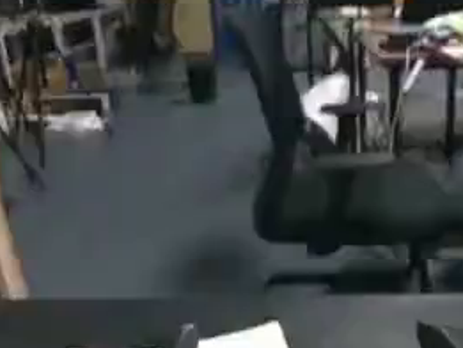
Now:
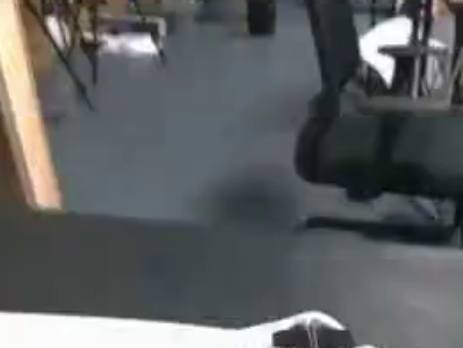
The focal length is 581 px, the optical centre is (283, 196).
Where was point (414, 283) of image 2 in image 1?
[382, 329]
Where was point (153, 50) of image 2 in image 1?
[99, 125]
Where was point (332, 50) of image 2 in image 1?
[279, 116]
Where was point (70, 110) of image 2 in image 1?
[23, 194]
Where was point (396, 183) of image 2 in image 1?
[353, 237]
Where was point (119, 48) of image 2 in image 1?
[65, 127]
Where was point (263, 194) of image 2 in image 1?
[224, 257]
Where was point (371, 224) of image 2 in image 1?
[333, 274]
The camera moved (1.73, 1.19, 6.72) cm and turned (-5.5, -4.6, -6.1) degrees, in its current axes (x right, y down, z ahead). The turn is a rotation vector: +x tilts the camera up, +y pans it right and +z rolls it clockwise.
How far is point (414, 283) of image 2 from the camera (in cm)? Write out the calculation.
In image 1: (382, 329)
Lens distortion: small
With the camera's turn undone = (382, 329) rotated by (5.5, 4.6, 6.1) degrees = (417, 285)
Parallax in x = 417 − 414 = 3 px, too small to triangulate
Depth ≈ 42.0 cm
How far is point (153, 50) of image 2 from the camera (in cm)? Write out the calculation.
In image 1: (99, 125)
Lens distortion: small
With the camera's turn undone = (99, 125) rotated by (5.5, 4.6, 6.1) degrees = (158, 53)
Parallax in x = 158 − 153 = 5 px, too small to triangulate
Depth ≈ 463.8 cm
